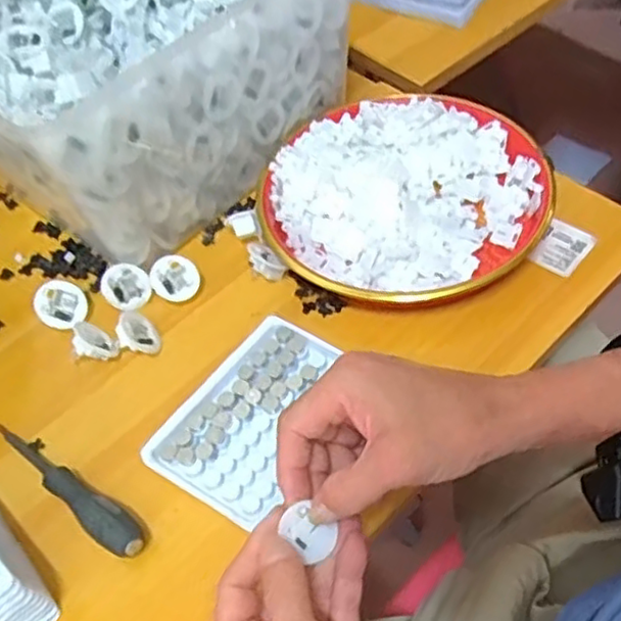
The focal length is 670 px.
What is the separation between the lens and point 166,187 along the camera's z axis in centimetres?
52.3

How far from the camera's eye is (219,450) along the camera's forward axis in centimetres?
41.9

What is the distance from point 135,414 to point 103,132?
6.76 inches

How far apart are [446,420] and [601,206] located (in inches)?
11.42

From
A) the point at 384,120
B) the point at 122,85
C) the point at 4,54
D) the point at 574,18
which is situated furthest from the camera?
the point at 574,18

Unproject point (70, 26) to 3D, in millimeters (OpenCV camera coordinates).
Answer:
(-160, -190, 558)

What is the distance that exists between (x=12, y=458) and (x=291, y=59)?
0.338 meters

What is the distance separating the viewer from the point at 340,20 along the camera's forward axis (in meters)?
0.561

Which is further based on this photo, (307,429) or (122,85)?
(122,85)

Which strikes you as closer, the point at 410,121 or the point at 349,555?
the point at 349,555

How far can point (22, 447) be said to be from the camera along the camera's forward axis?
452mm

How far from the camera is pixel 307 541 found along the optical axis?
34.1cm

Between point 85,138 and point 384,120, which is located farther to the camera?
point 384,120

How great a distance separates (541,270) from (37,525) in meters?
0.376

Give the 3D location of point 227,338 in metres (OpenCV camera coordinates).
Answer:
(-0.056, 0.024, 0.498)

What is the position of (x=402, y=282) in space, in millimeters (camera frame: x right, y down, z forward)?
(68, -17, 484)

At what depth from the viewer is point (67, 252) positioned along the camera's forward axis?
1.824 ft

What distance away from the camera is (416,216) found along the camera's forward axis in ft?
1.702

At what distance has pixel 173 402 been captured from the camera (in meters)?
0.468

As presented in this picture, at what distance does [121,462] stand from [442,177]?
31.7 cm

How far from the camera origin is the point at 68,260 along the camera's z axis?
21.77 inches

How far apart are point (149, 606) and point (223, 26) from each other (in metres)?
0.364

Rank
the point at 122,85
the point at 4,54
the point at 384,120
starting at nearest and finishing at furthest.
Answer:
1. the point at 122,85
2. the point at 4,54
3. the point at 384,120
